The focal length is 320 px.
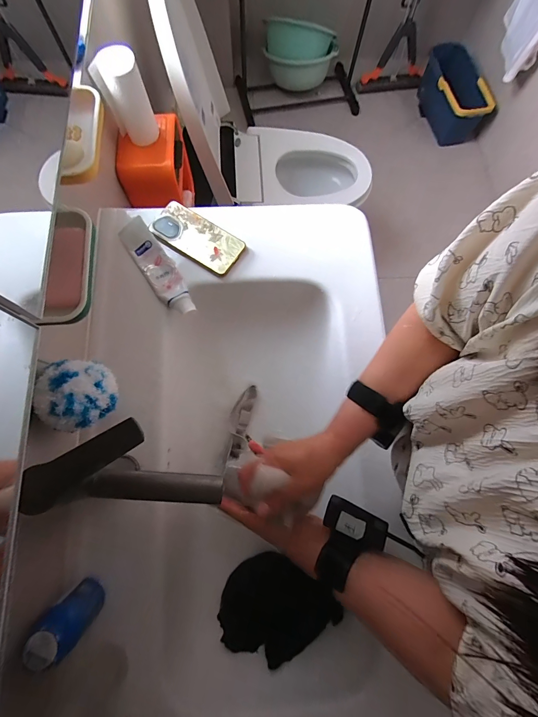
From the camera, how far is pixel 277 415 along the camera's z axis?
60.0cm

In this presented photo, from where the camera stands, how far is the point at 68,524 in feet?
1.427

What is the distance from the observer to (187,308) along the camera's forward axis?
51.9 centimetres

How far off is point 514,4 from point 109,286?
6.952 ft

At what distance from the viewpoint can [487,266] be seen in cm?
24.6

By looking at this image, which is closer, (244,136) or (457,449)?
(457,449)

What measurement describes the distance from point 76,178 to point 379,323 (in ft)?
1.537

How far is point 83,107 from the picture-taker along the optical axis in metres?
0.410

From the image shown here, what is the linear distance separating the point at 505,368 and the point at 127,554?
0.518 meters

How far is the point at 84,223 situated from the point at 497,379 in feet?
1.415

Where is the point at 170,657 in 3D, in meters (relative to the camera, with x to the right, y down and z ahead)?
(-0.131, 0.400, 0.430)

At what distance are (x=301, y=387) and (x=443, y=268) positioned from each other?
13.98 inches

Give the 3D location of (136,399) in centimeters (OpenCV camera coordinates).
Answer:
(-22.5, 7.0, 54.7)

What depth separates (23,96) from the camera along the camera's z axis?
1604mm

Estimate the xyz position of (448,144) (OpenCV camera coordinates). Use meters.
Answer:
(0.966, -1.155, 1.735)

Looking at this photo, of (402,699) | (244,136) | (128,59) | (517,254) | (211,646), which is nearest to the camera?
(517,254)

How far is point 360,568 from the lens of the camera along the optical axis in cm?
34.9

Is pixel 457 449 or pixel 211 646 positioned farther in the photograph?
pixel 211 646

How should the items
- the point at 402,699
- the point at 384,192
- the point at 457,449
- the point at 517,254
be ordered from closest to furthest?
the point at 517,254 < the point at 457,449 < the point at 402,699 < the point at 384,192

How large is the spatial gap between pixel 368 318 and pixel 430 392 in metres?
0.263

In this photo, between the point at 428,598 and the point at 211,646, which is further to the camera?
the point at 211,646

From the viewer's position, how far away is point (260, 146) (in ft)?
3.767

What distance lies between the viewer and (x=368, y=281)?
0.554m
